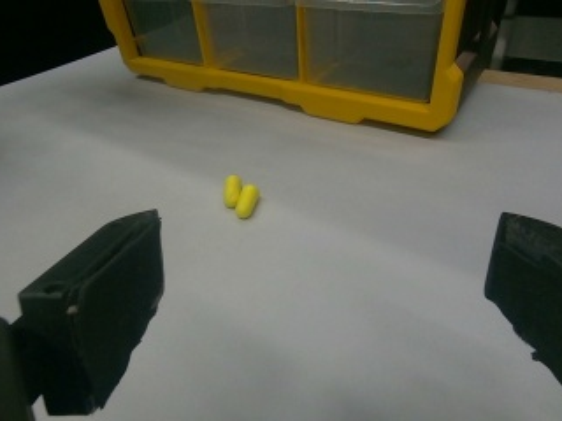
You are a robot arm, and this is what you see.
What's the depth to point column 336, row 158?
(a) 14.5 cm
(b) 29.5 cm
(b)
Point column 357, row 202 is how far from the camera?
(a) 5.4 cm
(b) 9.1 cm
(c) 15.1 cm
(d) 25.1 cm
(d)
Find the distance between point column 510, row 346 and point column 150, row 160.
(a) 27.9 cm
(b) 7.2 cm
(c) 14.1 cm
(a)
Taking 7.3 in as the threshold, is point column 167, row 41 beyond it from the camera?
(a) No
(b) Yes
(b)
